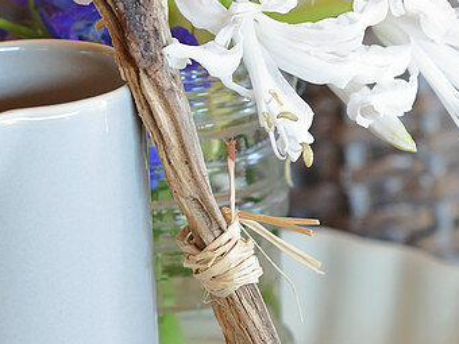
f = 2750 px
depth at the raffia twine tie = 807 millimetres
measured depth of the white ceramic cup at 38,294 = 812 millimetres
